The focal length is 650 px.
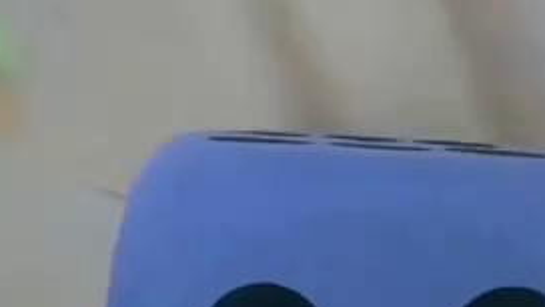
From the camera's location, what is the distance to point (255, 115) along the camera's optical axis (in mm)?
181

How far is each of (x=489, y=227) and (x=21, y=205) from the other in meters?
0.150

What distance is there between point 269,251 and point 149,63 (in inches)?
4.65

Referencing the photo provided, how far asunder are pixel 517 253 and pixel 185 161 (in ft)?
0.139

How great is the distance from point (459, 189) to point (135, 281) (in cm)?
4.1

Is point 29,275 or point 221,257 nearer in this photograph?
point 221,257

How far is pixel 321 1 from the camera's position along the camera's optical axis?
0.587ft

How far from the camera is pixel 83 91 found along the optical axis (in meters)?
0.187

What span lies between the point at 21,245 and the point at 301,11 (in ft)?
0.340

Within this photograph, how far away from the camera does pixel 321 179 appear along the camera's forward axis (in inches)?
3.07

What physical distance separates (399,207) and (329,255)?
0.010 m

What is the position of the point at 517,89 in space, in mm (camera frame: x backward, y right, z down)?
(-173, 65, -17)

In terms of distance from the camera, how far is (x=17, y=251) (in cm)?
19.0

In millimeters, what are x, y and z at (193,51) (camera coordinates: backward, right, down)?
(-183, -21, -27)

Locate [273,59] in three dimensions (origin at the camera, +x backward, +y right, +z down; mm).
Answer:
(-180, 0, -25)

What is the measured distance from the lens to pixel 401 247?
7.6 centimetres

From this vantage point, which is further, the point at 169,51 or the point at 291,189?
the point at 169,51

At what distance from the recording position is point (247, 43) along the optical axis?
0.595 ft

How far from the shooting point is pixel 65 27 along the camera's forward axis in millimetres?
187

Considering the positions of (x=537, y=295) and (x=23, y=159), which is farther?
(x=23, y=159)

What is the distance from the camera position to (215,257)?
0.077 meters
